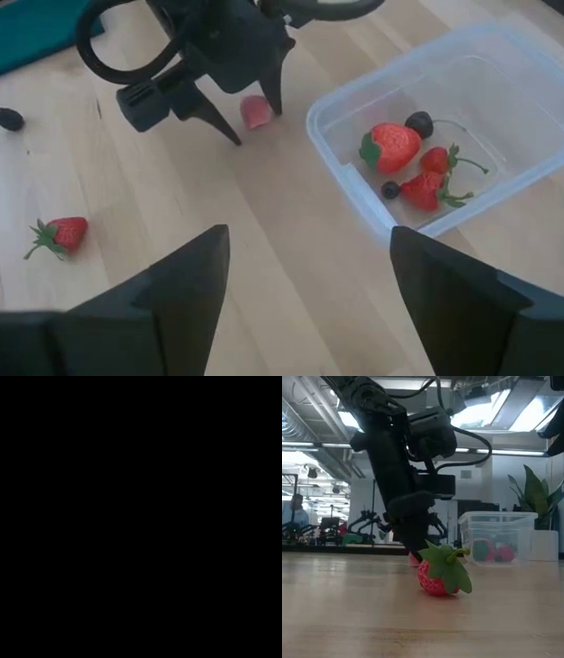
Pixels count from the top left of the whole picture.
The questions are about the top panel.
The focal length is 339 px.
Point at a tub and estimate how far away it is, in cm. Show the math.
Location: (536, 95)
Endpoints: (342, 188), (562, 66)
Size in the image = √((562 - 342)² + (188 - 66)²) = 252 px
Actual size ≈ 17.4 cm
Depth = focal length · actual size / size in the image = 339 · 17.4 / 252 = 23.4 cm
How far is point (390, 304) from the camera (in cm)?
26.8
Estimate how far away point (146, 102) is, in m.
0.261
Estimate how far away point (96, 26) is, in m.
0.439
